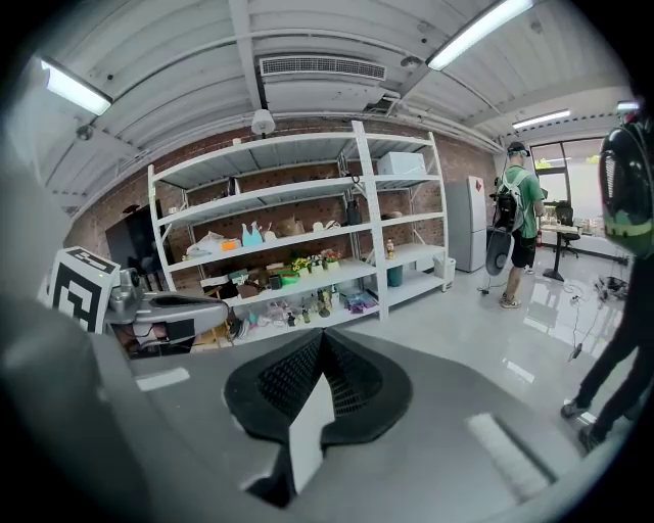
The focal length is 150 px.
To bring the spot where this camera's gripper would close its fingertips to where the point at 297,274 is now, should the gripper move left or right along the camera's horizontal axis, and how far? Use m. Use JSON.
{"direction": "left", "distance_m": 0.264}

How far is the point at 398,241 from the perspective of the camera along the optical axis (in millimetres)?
2057

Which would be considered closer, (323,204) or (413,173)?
(413,173)

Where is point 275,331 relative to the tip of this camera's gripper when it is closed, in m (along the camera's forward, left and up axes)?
(1.215, 0.465, -0.624)

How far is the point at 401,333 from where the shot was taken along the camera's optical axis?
1.224m

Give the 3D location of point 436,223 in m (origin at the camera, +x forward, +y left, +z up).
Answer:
(2.185, -1.815, 0.585)

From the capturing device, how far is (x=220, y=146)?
4.543ft

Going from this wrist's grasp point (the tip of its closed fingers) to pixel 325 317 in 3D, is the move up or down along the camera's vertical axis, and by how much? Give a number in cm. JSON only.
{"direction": "down", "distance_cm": 51.1}

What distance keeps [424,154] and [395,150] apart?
96.7 cm

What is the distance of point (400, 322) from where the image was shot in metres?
1.366

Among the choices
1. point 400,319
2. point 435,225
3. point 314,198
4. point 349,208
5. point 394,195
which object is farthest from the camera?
point 435,225

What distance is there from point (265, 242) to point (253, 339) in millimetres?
892

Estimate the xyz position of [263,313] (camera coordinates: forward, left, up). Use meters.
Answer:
(1.546, 0.678, -0.586)

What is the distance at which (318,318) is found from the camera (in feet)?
4.701

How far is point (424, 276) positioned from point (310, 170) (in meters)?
1.956

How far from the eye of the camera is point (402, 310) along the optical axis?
1.544 metres

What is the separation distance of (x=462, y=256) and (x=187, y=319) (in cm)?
292.3

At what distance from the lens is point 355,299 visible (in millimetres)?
1489

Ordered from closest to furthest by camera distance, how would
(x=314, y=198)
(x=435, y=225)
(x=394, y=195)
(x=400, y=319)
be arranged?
(x=400, y=319), (x=314, y=198), (x=394, y=195), (x=435, y=225)

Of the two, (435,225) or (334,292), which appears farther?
(435,225)

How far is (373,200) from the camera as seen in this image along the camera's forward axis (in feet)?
4.008

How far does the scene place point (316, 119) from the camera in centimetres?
154.7

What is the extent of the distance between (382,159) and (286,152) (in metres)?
0.950

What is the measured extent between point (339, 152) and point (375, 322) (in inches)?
71.46

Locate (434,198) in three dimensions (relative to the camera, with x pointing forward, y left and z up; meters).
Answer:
(2.081, -1.737, 0.963)

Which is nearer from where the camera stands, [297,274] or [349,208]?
[349,208]

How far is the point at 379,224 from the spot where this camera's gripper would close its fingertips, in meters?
1.300
